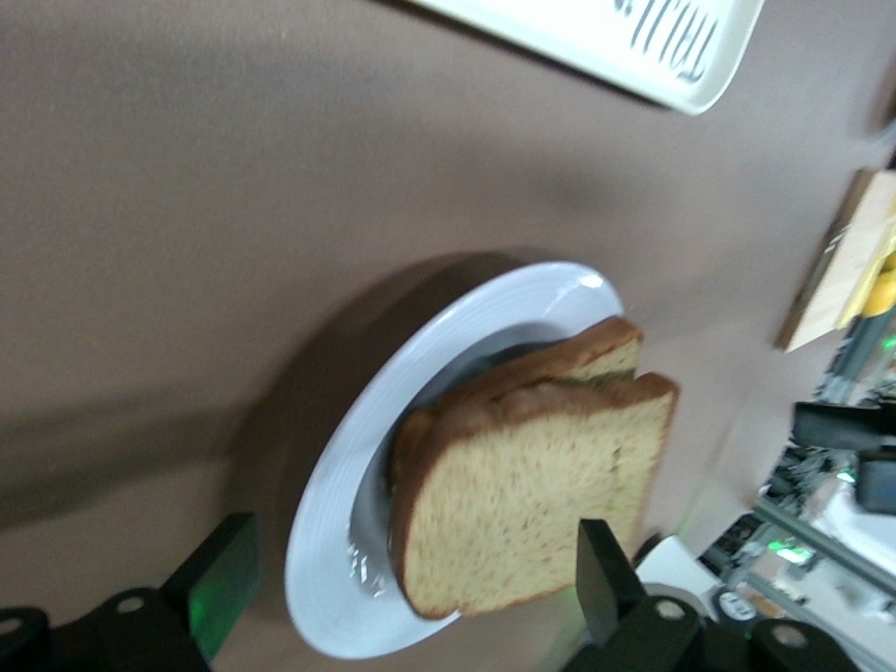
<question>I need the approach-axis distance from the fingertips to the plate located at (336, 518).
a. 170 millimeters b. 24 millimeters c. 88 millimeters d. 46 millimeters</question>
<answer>d</answer>
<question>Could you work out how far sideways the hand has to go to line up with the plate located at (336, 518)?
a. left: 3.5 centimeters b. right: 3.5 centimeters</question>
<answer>a</answer>
